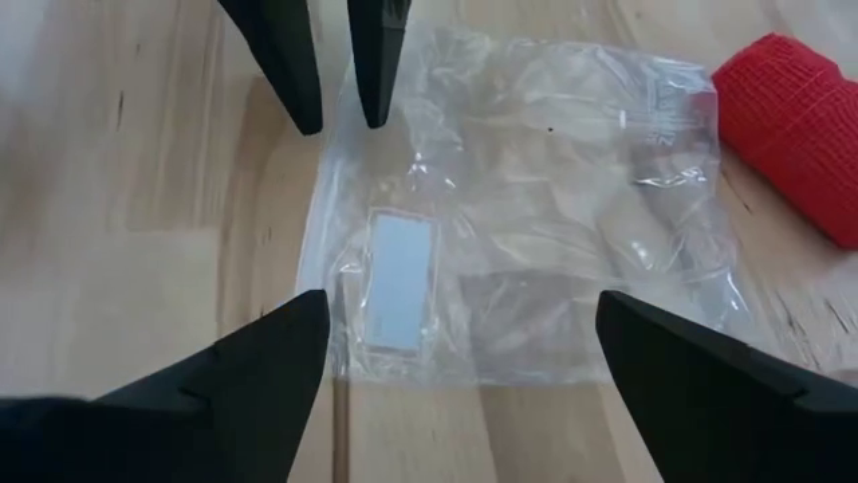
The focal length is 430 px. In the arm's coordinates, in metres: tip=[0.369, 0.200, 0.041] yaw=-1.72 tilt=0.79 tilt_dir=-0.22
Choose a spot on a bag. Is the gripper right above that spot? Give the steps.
Bag: at (523, 228)
Going straight down, the gripper lands at: (450, 342)
Offset right in the picture ~ 0.030 m
Offset up in the picture ~ 0.046 m
Picture right, in the arm's axes = (cos(yaw), sin(yaw)) = (cos(-1.72), sin(-1.72)) = (-0.149, -0.989)
Picture up, in the arm's axes = (-sin(yaw), cos(yaw)) = (0.989, -0.149)
Move = offset right * picture right + offset up * picture up = 0.030 * (-0.149, -0.989) + 0.046 * (0.989, -0.149) = (0.041, -0.037) m
New position = tip + move = (0.369, 0.200) + (0.041, -0.037) = (0.410, 0.163) m
Distance to move = sqrt(0.041**2 + (-0.037)**2) = 0.055 m
Lined up (within 0.02 m)? 0.055 >= 0.02, so no
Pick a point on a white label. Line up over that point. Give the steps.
White label: at (400, 281)
Going straight down, the gripper lands at: (450, 342)
Offset right in the picture ~ -0.017 m
Offset up in the picture ~ 0.022 m
Picture right, in the arm's axes = (cos(yaw), sin(yaw)) = (cos(-1.72), sin(-1.72)) = (-0.149, -0.989)
Picture up, in the arm's axes = (-sin(yaw), cos(yaw)) = (0.989, -0.149)
Move = offset right * picture right + offset up * picture up = -0.017 * (-0.149, -0.989) + 0.022 * (0.989, -0.149) = (0.024, 0.014) m
New position = tip + move = (0.369, 0.200) + (0.024, 0.014) = (0.393, 0.214) m
Distance to move = sqrt(0.024**2 + 0.014**2) = 0.028 m
Already lined up (within 0.02 m)? 0.028 >= 0.02, so no
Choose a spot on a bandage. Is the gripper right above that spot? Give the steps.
Bandage: at (794, 124)
Going straight down, the gripper lands at: (450, 342)
Offset right in the picture ~ 0.146 m
Offset up in the picture ~ 0.092 m
Picture right, in the arm's axes = (cos(yaw), sin(yaw)) = (cos(-1.72), sin(-1.72)) = (-0.149, -0.989)
Picture up, in the arm's axes = (-sin(yaw), cos(yaw)) = (0.989, -0.149)
Move = offset right * picture right + offset up * picture up = 0.146 * (-0.149, -0.989) + 0.092 * (0.989, -0.149) = (0.069, -0.158) m
New position = tip + move = (0.369, 0.200) + (0.069, -0.158) = (0.438, 0.042) m
Distance to move = sqrt(0.069**2 + (-0.158)**2) = 0.172 m
Lined up (within 0.02 m)? 0.172 >= 0.02, so no
